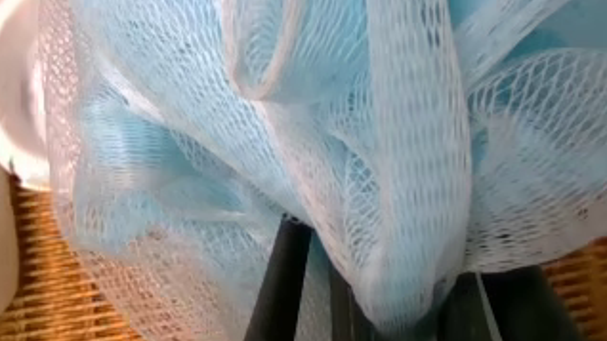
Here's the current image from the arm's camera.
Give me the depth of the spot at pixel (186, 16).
The depth is 9.9 centimeters.
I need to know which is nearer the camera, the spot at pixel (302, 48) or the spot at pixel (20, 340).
I'd say the spot at pixel (302, 48).
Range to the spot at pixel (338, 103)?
Looks like 9.1 centimeters.
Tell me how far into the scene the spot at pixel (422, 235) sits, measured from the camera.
Roughly 8.6 centimeters from the viewpoint.
